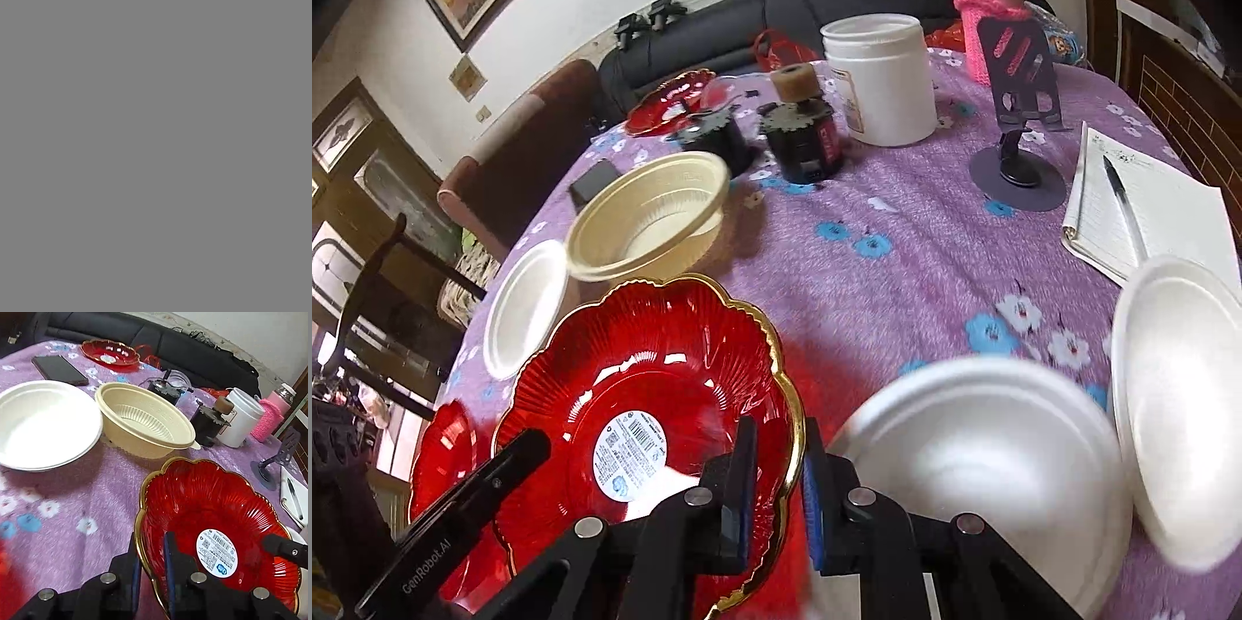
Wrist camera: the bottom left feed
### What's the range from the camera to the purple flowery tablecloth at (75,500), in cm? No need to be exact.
18

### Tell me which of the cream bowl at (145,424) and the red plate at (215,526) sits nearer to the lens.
red plate

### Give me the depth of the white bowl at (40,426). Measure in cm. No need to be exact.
21

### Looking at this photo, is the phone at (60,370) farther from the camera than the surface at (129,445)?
Yes.

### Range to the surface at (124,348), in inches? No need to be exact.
20

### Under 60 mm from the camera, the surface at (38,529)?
No.

